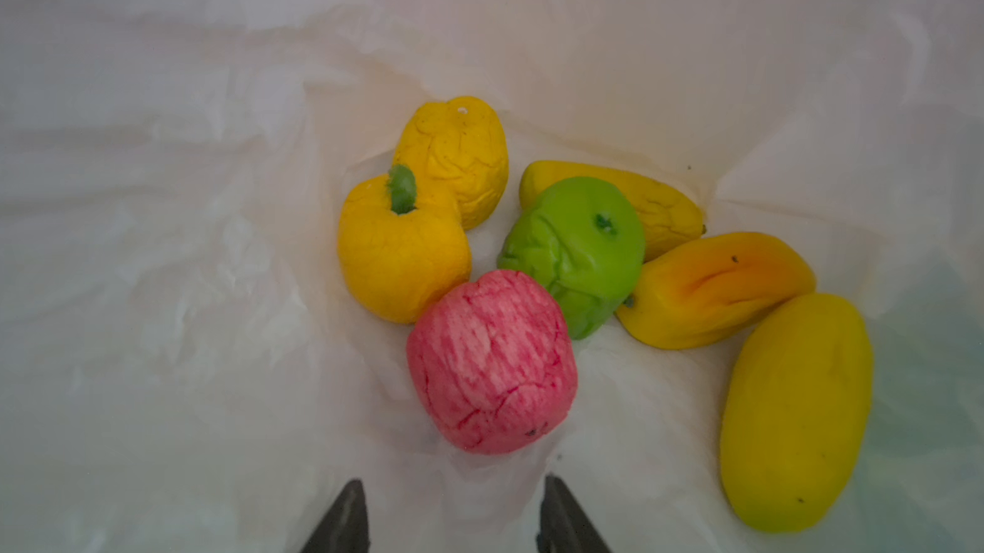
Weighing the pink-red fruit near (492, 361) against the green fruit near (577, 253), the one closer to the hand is the pink-red fruit.
